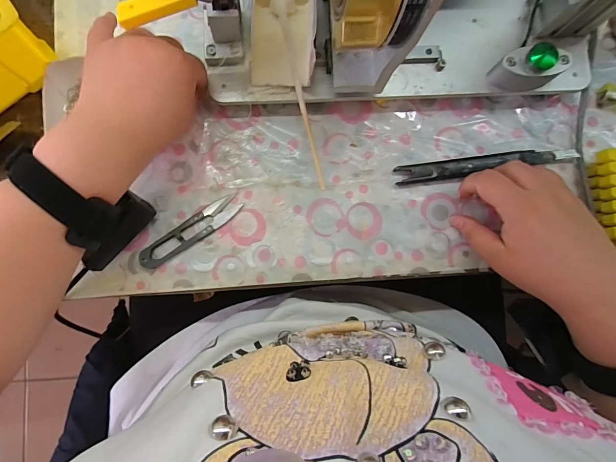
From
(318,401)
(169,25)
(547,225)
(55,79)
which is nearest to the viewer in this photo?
(318,401)

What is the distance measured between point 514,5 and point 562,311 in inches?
11.01

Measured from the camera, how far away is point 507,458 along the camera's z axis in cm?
16.9

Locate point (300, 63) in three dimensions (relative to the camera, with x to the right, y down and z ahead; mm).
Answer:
(-8, -146, 307)

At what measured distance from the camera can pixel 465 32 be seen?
0.337 metres

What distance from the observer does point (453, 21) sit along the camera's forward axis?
340 mm

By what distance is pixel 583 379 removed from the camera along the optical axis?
0.269 m

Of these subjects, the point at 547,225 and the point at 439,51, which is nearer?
the point at 547,225

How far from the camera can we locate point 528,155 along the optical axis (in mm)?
340

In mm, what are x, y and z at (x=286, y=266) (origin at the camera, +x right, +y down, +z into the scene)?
(-21, 32, 319)

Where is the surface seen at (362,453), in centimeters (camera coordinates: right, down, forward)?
(2.7, 11.3, 18.0)

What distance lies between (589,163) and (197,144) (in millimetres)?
364

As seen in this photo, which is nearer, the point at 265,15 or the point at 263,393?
the point at 263,393

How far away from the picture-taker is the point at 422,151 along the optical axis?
0.340 m

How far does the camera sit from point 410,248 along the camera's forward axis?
0.335 meters

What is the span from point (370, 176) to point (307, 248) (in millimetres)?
90

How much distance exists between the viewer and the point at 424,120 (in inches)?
13.61

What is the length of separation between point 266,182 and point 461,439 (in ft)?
0.788

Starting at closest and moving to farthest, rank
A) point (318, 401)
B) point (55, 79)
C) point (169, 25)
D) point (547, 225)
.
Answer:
point (318, 401) < point (547, 225) < point (55, 79) < point (169, 25)

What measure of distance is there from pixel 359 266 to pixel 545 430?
170 millimetres

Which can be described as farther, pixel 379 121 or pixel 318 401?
pixel 379 121

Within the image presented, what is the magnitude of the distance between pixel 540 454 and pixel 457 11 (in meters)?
0.354

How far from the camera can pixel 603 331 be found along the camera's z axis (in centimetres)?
25.9
